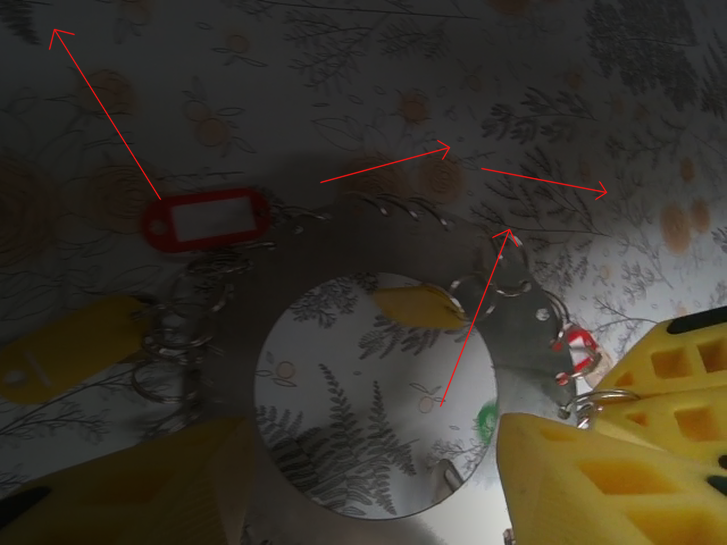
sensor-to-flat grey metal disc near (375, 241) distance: 16.1 centimetres
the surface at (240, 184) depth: 18.4 centimetres
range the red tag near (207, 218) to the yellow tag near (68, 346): 6.6 centimetres
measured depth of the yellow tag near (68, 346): 14.2 centimetres
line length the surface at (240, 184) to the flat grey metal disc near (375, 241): 6.6 centimetres
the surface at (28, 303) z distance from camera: 14.7 centimetres
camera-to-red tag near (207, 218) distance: 17.5 centimetres
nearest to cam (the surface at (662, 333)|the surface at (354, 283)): the surface at (662, 333)
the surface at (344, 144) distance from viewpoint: 20.9 centimetres
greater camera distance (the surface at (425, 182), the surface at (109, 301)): the surface at (425, 182)
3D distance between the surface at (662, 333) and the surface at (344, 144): 14.9 centimetres
